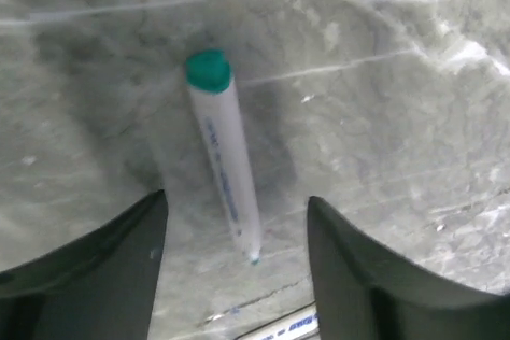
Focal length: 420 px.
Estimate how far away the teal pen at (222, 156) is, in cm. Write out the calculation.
Physical size ≈ 1.4 cm
Edges: (209, 160), (247, 151)
Size in the image = √((247 − 209)² + (160 − 151)²) = 39 px
Depth = focal length × physical size ÷ size in the image = 420 × 1.4 ÷ 39 = 15.1 cm
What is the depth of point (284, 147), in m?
0.154
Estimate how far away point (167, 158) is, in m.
0.142
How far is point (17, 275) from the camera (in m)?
0.075
